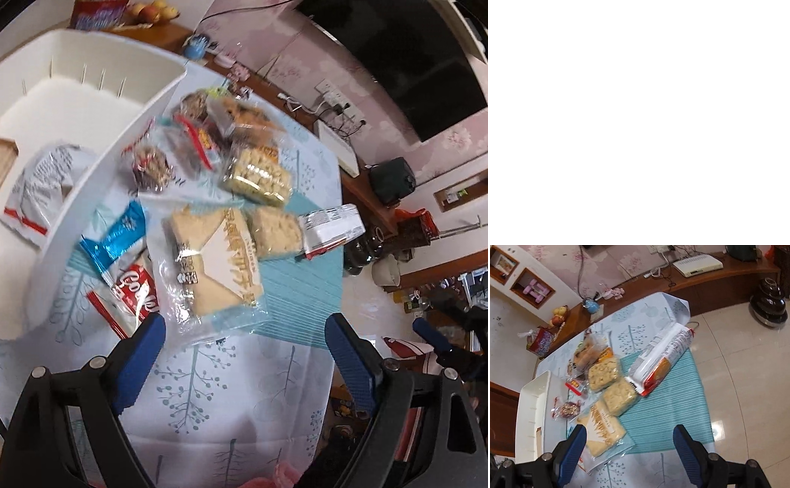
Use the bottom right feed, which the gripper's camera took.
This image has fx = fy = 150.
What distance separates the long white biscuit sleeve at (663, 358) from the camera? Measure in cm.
approximately 27.5 cm
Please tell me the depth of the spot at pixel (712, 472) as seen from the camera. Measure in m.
approximately 0.055 m
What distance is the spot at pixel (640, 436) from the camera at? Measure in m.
approximately 0.272 m
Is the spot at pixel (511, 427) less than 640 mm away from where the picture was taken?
no
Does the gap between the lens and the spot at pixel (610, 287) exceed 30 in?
yes
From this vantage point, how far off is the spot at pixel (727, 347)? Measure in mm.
approximately 943 mm
